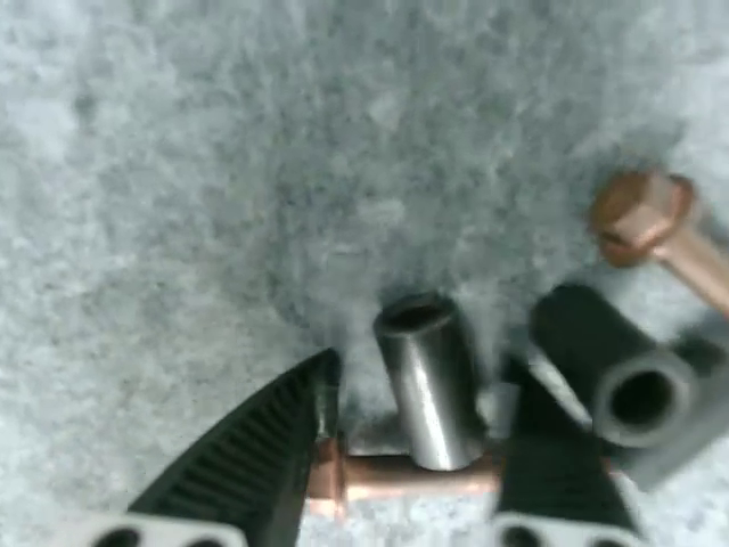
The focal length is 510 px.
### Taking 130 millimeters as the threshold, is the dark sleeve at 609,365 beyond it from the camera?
no

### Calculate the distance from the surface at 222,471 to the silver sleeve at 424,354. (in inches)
~1.6 inches

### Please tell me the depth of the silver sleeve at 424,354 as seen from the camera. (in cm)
~9.9 centimeters

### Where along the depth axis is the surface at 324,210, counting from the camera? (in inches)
~3.7 inches

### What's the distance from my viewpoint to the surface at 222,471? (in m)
~0.086 meters

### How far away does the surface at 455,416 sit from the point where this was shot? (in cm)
~10.4 centimeters

